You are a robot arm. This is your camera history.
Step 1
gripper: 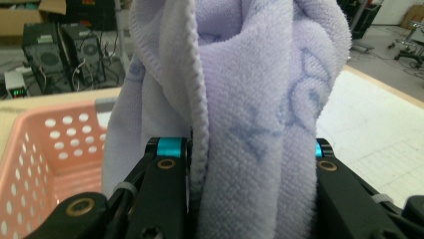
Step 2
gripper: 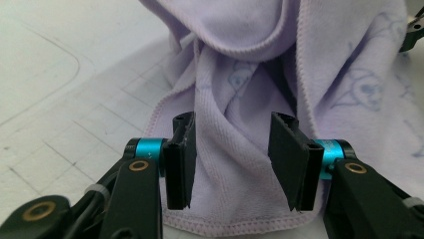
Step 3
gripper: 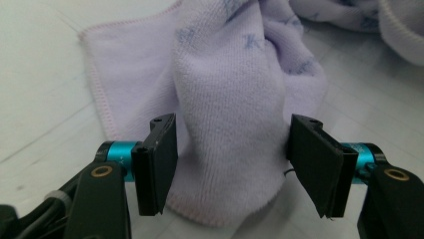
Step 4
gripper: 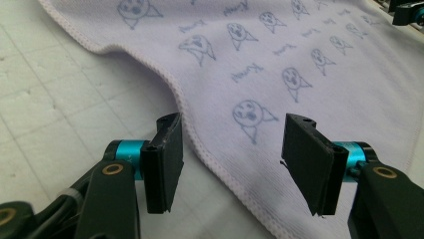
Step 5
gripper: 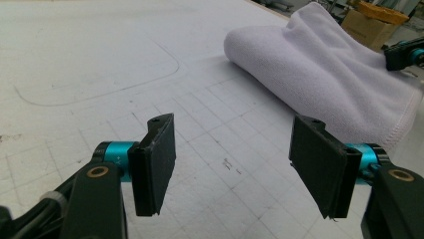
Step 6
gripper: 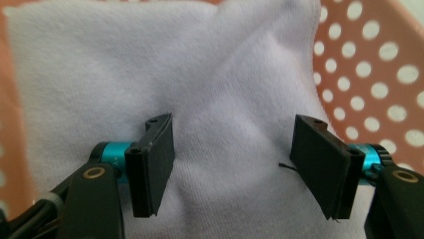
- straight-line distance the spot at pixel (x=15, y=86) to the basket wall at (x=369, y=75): 0.198 m
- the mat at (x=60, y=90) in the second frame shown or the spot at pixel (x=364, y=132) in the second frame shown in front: the spot at pixel (x=364, y=132) in the second frame shown
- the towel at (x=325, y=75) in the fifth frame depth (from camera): 0.205 m
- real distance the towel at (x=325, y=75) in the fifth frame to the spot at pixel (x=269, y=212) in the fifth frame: 0.142 m
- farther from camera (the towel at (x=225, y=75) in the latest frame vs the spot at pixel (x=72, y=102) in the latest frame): the towel at (x=225, y=75) in the latest frame
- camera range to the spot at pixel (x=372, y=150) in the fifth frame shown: 0.078 m
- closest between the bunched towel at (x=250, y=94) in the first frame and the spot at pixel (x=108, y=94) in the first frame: the bunched towel at (x=250, y=94) in the first frame
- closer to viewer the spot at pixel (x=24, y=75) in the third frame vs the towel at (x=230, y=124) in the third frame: the towel at (x=230, y=124) in the third frame
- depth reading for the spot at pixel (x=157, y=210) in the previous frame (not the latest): 0.073 m
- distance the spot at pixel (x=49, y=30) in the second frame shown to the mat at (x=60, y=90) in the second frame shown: 0.083 m
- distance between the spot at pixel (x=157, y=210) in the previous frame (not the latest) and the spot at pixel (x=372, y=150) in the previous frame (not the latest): 0.079 m
